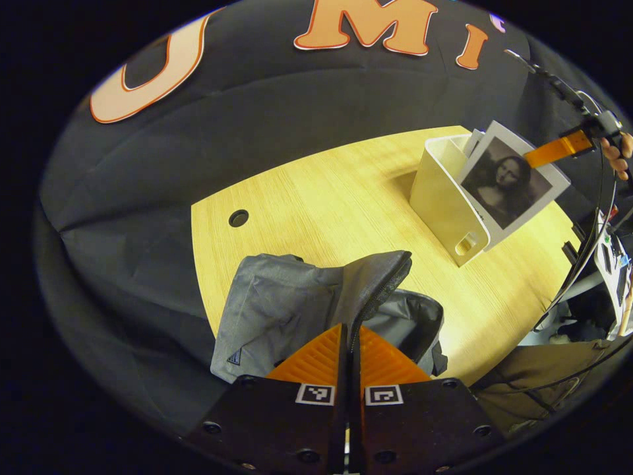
the bookshelf at [444, 198] depth value:
35.3 centimetres
front-most of the spot at [349, 141], the spot at [250, 145]:
The spot at [250, 145]
which farther the spot at [405, 315] vs the spot at [306, 287]:
The spot at [306, 287]
